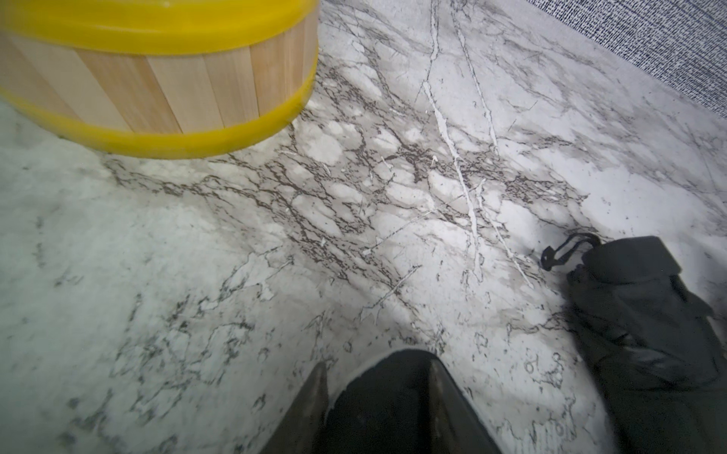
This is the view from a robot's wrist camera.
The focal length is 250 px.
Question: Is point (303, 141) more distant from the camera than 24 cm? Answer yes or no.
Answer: No.

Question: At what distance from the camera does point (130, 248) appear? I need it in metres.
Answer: 0.102

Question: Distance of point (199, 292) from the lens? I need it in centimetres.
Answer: 10.4

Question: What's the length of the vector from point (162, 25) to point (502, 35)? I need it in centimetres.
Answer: 29.3

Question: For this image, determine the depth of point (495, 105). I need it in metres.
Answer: 0.210

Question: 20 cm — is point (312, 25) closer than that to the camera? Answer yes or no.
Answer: Yes.

